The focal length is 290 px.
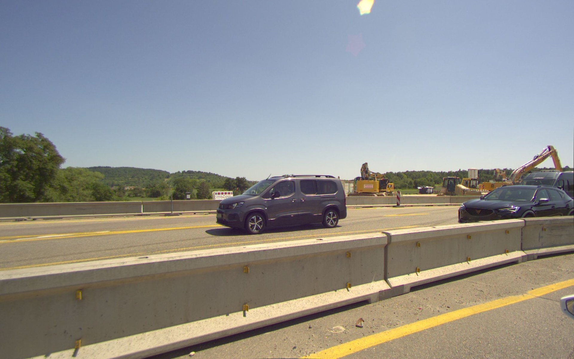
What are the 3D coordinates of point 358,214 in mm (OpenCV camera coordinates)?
(3474, 1566, 14758)

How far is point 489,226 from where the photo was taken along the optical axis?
5336 mm

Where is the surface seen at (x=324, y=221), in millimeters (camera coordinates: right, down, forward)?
(1416, 1533, 11668)

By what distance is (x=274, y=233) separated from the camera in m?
8.77

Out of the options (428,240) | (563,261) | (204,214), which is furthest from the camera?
(204,214)

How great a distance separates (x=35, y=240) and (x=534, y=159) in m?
52.1

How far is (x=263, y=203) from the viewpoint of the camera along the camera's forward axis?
933 centimetres

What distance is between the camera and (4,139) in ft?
131

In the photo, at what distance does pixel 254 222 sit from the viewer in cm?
922

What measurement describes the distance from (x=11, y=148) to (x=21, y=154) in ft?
4.20

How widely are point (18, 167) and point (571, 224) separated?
6229cm

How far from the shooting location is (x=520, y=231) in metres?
6.09

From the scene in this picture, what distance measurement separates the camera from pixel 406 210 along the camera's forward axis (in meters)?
16.9

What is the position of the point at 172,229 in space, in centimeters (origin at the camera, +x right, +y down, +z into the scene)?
(-377, 149, 947)

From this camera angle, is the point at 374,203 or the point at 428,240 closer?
the point at 428,240

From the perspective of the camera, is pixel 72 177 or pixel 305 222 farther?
pixel 72 177

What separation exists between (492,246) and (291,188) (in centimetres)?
610

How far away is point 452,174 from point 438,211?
61.6 feet

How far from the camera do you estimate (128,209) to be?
16.3 m

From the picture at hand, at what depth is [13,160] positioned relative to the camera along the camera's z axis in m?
40.4

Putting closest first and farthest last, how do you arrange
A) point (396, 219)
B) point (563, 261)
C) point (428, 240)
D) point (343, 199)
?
point (428, 240) < point (563, 261) < point (343, 199) < point (396, 219)

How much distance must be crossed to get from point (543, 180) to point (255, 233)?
21291 millimetres

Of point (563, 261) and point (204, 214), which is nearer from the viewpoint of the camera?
point (563, 261)
